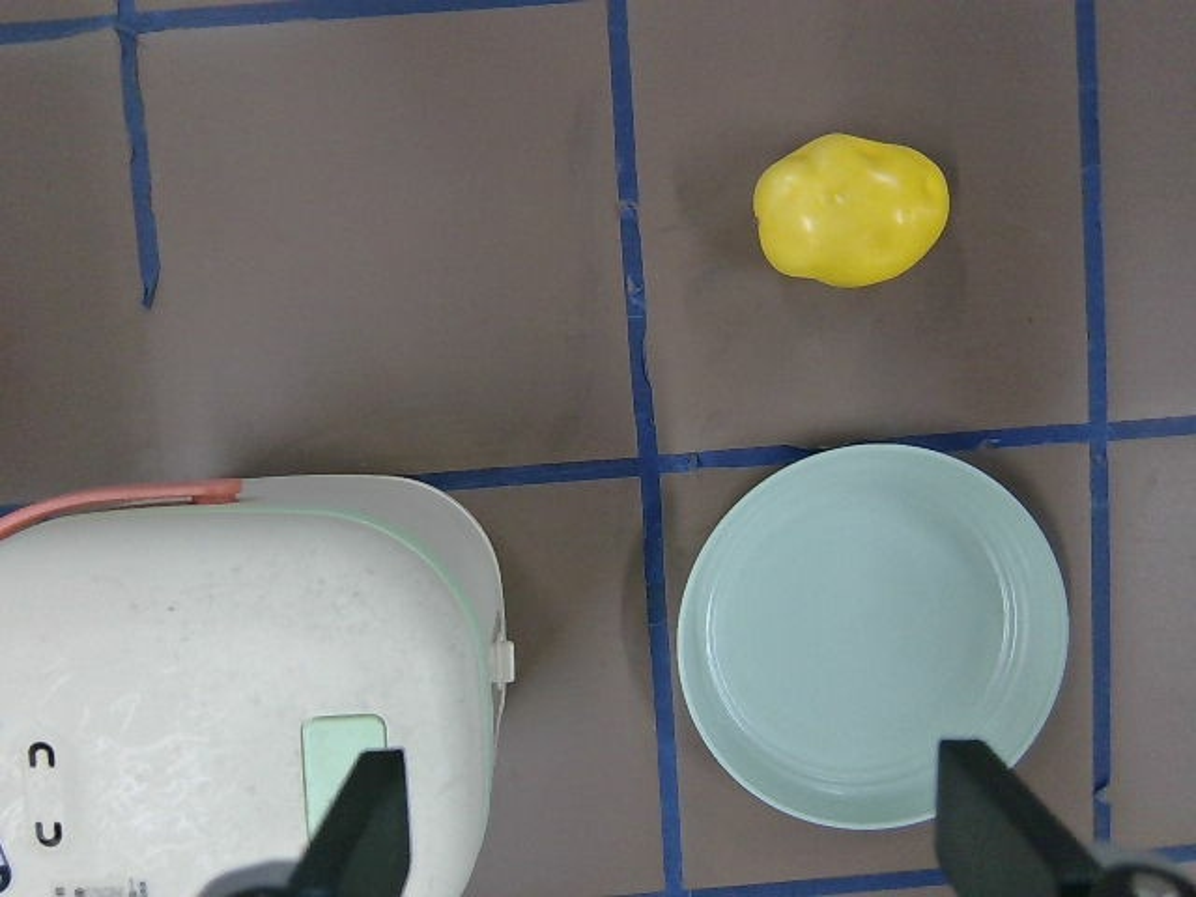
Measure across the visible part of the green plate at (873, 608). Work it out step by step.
Physical span ≈ 20.1 cm
Edges: (707, 741), (1036, 524)
Span in pixels = √((1036 - 707)² + (741 - 524)²) = 394 px
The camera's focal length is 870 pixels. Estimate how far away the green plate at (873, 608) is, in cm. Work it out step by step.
Distance from the camera = focal length · physical span / span in pixels = 870 · 20.1 / 394 = 44.4 cm
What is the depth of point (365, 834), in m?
0.122
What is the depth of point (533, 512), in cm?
45.4
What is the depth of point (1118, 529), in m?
0.461
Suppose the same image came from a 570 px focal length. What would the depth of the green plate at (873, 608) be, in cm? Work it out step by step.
Distance from the camera = focal length · physical span / span in pixels = 570 · 20.1 / 394 = 29.1 cm
